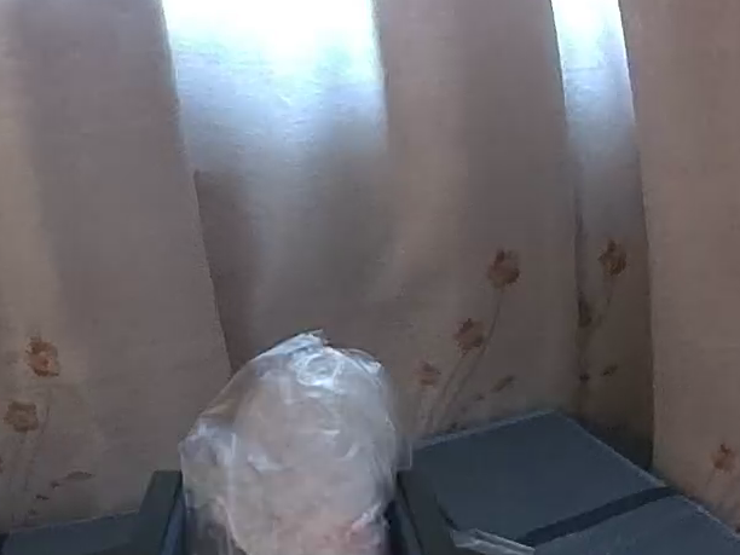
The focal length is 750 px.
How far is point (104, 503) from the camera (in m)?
0.368
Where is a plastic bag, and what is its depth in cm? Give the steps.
Position in the image: (290, 458)
Endpoints: (190, 506), (384, 512)
Span in pixels = √((384 - 190)² + (512 - 506)²) = 194 px
Real span ≈ 3.0 cm
Depth = focal length · real span / span in pixels = 750 · 3.0 / 194 = 11.6 cm
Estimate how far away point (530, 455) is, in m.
0.350
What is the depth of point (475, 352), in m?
0.375
